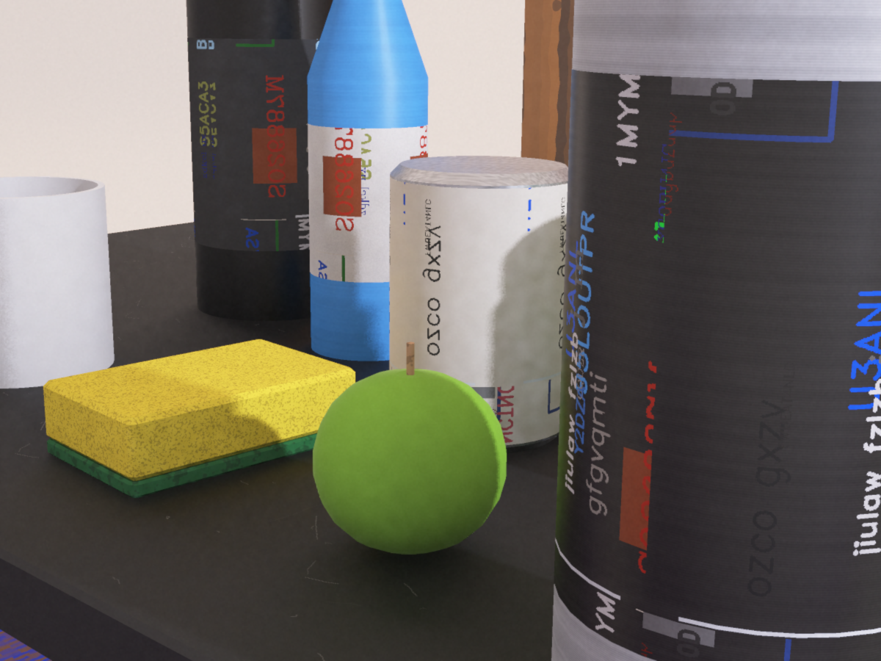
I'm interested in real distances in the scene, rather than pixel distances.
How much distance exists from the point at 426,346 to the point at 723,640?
25.3 centimetres

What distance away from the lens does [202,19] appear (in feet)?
2.22

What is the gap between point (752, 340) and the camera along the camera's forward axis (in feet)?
0.75

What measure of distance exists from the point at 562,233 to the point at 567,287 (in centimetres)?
21.9

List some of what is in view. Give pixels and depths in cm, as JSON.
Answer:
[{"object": "mug", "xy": [53, 280], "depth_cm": 56.8}, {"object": "can", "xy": [483, 281], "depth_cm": 46.9}]

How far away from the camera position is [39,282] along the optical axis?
565 millimetres

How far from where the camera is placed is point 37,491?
44.7 centimetres

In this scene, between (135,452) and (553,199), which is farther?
(553,199)

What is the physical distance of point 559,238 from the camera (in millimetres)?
480

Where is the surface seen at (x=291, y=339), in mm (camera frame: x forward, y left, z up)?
(665, 79, -5)

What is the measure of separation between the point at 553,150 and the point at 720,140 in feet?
3.79

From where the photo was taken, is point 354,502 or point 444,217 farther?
point 444,217

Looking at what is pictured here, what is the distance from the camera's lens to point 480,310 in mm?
472

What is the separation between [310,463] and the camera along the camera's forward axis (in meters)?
0.48

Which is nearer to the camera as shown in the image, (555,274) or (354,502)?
(354,502)

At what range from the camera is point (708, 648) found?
0.803 ft

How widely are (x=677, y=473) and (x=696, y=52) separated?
0.08 m

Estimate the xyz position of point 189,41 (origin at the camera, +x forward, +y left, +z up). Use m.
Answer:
(0.695, 0.140, 0.161)
